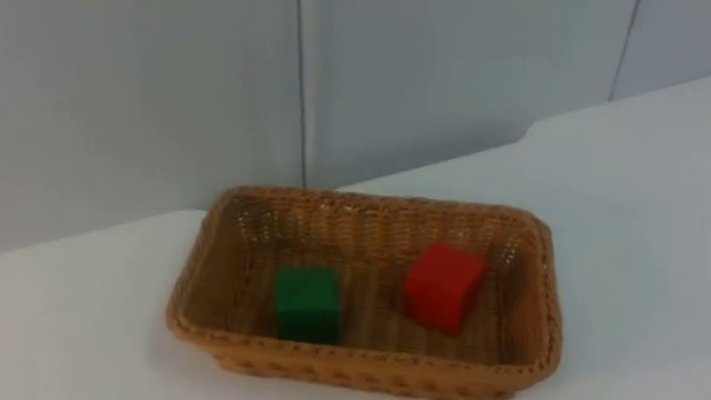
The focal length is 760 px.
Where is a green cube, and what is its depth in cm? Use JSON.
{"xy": [307, 292], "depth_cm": 59.0}
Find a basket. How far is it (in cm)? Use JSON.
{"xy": [260, 230], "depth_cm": 69.9}
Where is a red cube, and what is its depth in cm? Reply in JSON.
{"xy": [442, 281], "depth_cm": 59.9}
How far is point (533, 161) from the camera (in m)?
0.83
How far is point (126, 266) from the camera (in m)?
0.70
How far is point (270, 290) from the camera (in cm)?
66.6
